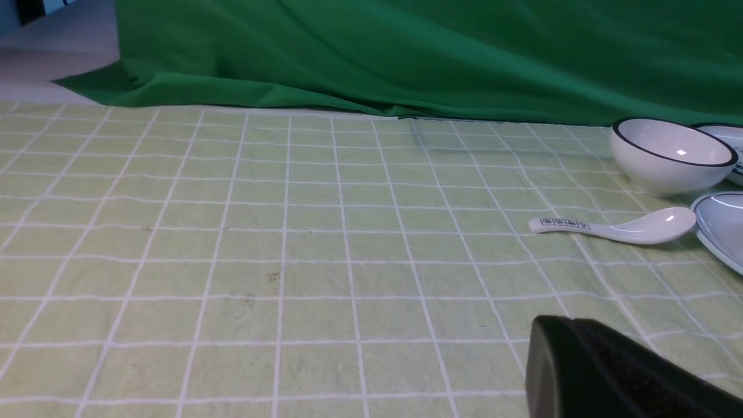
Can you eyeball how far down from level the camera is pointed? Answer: 31°
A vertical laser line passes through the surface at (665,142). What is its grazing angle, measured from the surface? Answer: 46°
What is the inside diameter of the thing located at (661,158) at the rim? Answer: 10 cm
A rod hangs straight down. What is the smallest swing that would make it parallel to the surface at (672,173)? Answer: 19°
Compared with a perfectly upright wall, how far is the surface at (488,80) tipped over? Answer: 5°
